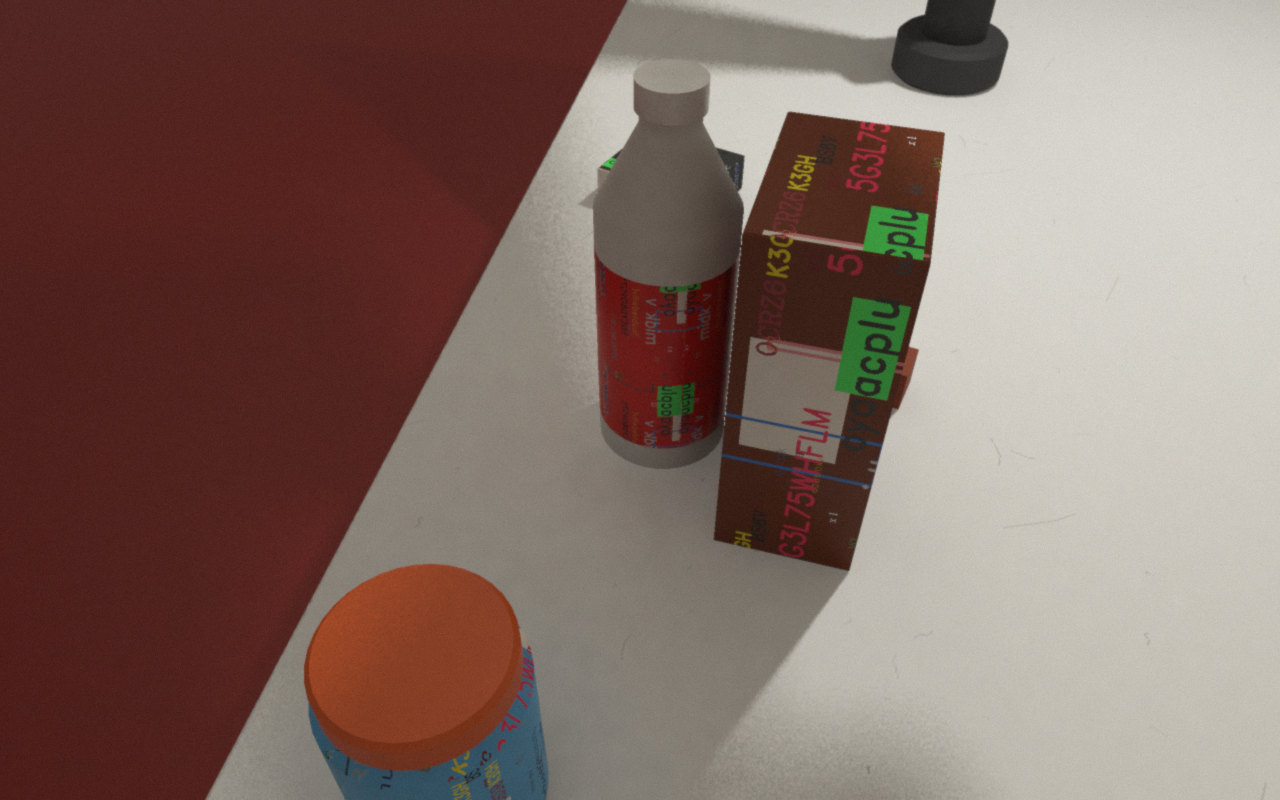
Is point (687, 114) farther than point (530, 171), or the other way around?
point (530, 171)

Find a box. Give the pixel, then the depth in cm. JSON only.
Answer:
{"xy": [823, 330], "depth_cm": 34.1}

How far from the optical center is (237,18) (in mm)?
2678

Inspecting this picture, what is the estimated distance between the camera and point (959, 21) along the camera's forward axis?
74.4 cm

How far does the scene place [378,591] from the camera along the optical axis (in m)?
0.301

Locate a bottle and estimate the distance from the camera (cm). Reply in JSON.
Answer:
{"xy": [666, 275], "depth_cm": 39.1}

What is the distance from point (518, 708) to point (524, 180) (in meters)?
1.862

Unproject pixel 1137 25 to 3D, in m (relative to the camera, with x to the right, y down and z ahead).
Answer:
(0.462, -0.348, 0.875)

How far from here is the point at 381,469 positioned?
0.473 metres

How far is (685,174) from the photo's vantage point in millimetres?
374

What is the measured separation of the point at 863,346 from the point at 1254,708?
0.225 m

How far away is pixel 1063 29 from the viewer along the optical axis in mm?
868

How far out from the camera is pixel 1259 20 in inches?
34.84

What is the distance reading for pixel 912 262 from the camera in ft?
1.023

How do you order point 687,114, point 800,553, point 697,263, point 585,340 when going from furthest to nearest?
point 585,340 > point 800,553 > point 697,263 > point 687,114

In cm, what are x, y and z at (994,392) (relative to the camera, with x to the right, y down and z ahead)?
(19.4, -0.4, 51.5)

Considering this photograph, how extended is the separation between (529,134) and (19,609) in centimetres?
142.1

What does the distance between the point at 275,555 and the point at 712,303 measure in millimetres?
1094

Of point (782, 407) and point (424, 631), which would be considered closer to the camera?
point (424, 631)
